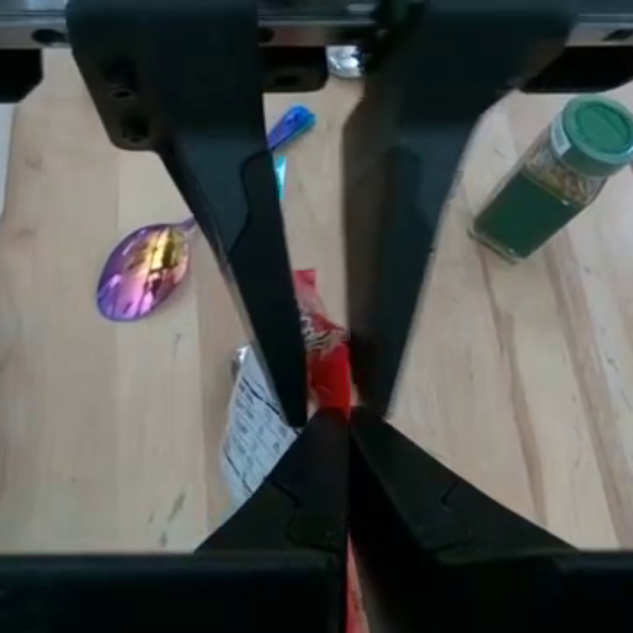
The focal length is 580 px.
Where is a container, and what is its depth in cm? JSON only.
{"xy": [589, 143], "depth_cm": 29.1}
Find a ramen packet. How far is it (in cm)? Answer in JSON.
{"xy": [272, 436], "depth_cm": 13.2}
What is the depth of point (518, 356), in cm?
36.2
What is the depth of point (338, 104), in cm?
40.9
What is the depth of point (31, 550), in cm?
28.4
